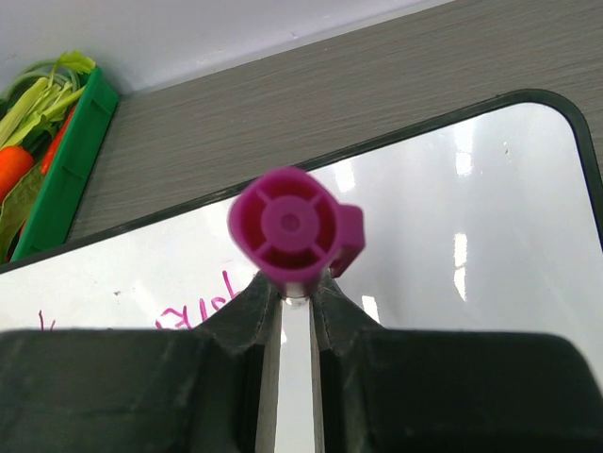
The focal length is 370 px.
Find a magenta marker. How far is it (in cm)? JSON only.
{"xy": [287, 224], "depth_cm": 5.7}
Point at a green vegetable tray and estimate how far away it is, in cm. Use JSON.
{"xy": [57, 200], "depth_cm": 51.3}
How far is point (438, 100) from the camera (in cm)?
39.8
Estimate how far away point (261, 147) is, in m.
0.463
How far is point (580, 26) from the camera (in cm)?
37.3
